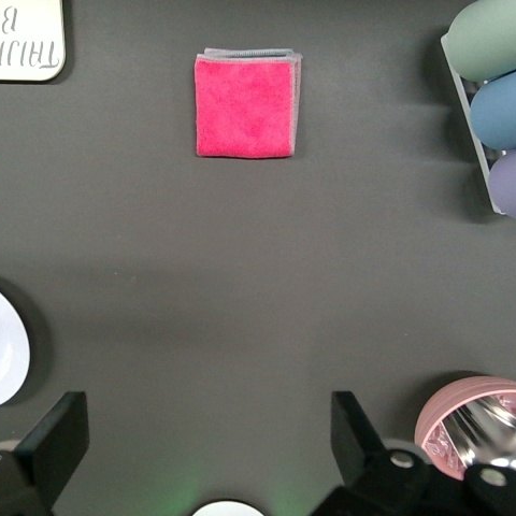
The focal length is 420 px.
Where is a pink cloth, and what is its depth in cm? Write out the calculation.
Pixel: (245, 88)
Edge pixels: (247, 157), (248, 51)
Apparent size = √((248 − 247)² + (157 − 51)²) = 106 px
Actual size ≈ 12.4 cm
Depth = focal length × actual size ÷ apparent size = 420 × 12.4 ÷ 106 = 49.1 cm
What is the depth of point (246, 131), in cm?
51.0
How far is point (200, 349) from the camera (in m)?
0.600
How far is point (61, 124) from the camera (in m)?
0.540
